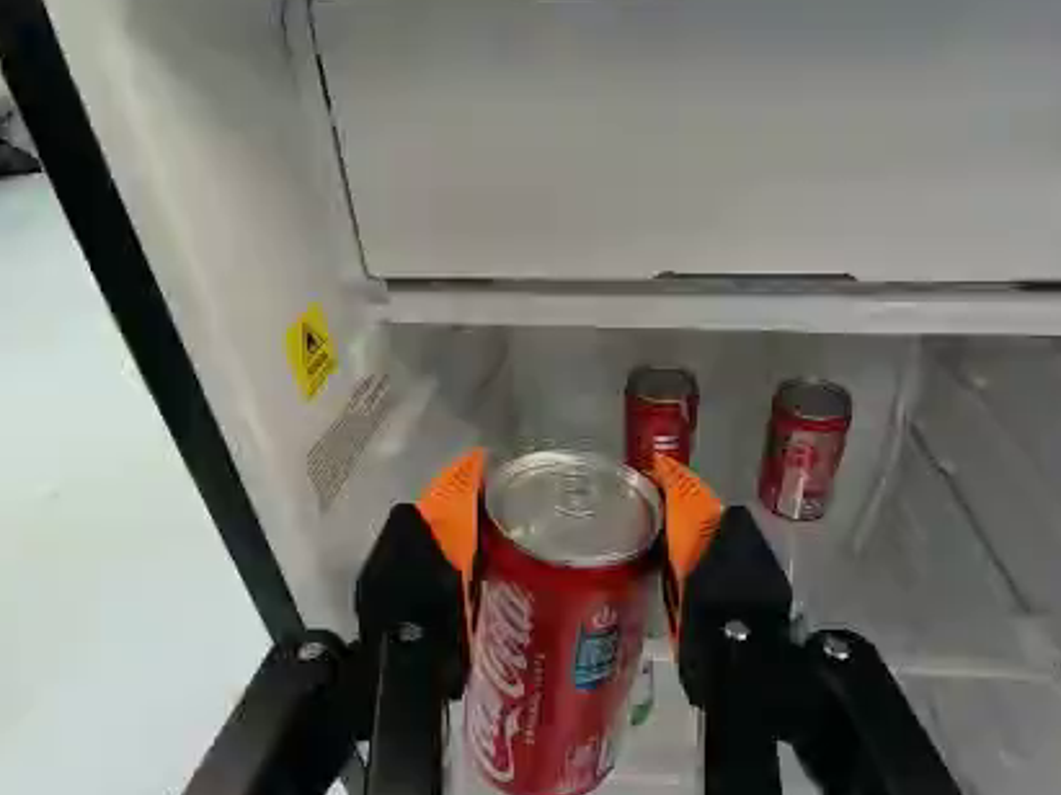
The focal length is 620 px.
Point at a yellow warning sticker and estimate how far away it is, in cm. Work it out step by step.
Location: (311, 347)
Edges: (300, 318), (320, 385)
Size in the image = √((320 − 300)² + (385 − 318)²) = 70 px
Real size ≈ 2.9 cm
Distance = focal length × real size ÷ size in the image = 620 × 2.9 ÷ 70 = 25.7 cm
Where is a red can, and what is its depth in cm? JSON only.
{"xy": [530, 729], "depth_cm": 14.8}
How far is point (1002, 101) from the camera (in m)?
0.215
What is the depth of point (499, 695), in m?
0.145
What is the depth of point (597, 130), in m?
0.230
